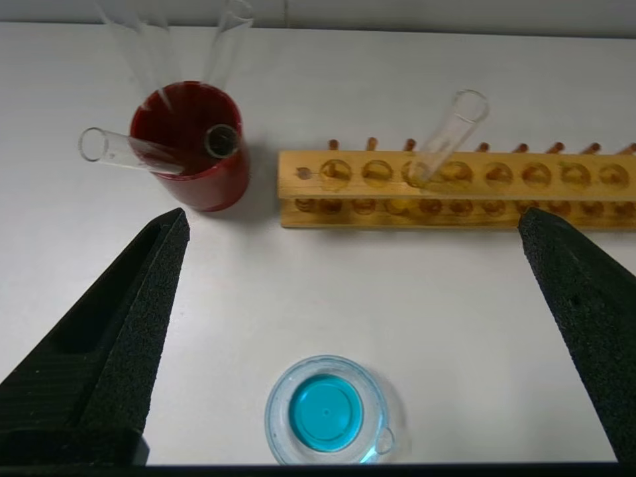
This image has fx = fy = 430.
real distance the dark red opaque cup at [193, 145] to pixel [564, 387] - 15 inches.
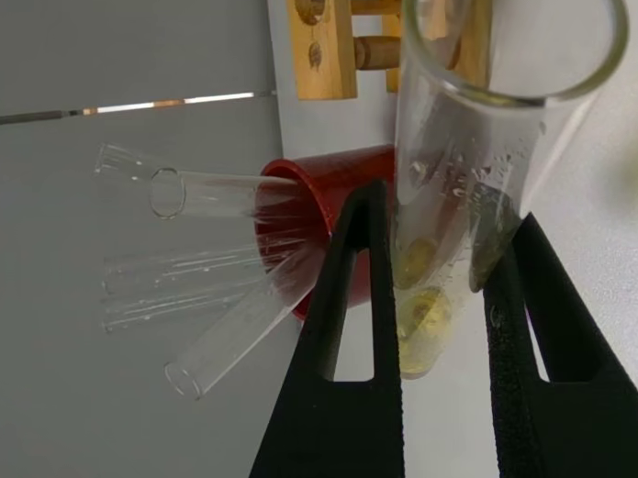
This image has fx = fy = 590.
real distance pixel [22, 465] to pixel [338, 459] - 17 inches.
